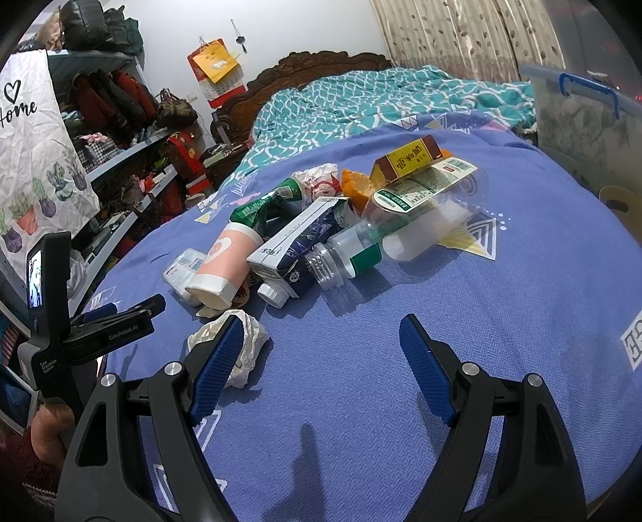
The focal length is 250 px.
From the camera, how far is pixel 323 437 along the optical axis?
0.135m

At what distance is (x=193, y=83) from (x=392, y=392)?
2.653m

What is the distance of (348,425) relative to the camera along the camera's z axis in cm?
13.8

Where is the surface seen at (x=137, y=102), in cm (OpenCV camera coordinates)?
(-136.4, -116.5, 118.1)

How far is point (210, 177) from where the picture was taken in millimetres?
1908

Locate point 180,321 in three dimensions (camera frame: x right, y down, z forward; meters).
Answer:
(-0.178, 0.080, 0.272)

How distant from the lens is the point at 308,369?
18.0 cm

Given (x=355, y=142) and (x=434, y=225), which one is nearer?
(x=434, y=225)

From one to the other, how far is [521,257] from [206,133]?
255.2 centimetres

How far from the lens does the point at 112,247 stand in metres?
0.937

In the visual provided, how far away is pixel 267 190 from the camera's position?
0.530m

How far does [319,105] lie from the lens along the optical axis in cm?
159.9

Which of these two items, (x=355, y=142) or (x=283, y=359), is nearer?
(x=283, y=359)

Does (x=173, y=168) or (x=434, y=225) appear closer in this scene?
(x=434, y=225)

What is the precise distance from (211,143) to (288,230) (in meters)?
2.375

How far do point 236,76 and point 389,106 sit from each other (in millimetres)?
1741

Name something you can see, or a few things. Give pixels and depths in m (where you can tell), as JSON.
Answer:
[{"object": "dark red fuzzy sleeve", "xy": [24, 470]}, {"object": "bed", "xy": [522, 321], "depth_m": 0.138}]

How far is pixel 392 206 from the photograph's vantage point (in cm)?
19.5
